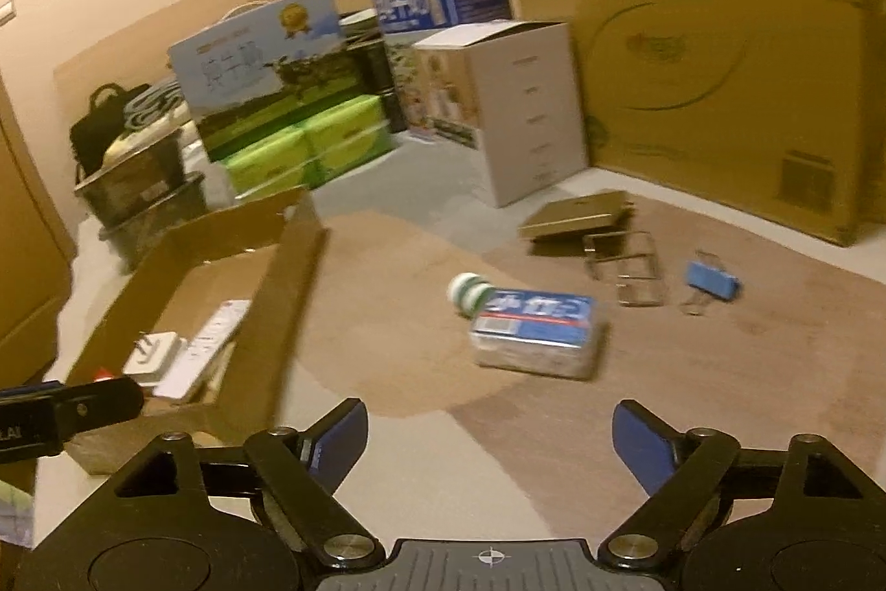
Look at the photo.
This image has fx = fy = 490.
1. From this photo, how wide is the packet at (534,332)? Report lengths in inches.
2.3
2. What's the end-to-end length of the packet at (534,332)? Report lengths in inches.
3.5
